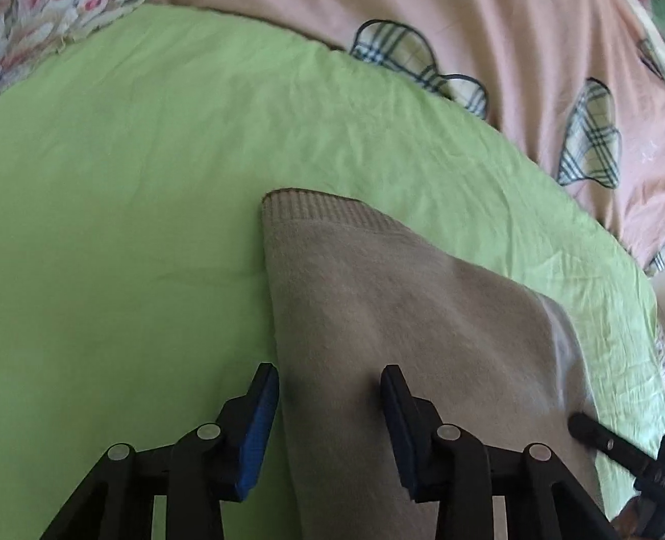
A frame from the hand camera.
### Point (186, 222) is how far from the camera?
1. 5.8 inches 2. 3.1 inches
1. 5.8 inches

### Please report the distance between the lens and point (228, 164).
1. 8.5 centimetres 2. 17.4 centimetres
2. 17.4 centimetres

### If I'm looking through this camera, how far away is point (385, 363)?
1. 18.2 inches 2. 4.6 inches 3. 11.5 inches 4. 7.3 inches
2. 4.6 inches

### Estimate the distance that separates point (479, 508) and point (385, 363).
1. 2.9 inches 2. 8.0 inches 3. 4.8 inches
1. 2.9 inches

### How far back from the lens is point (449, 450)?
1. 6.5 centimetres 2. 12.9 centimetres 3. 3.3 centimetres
1. 6.5 centimetres

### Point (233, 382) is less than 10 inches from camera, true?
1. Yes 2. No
1. Yes

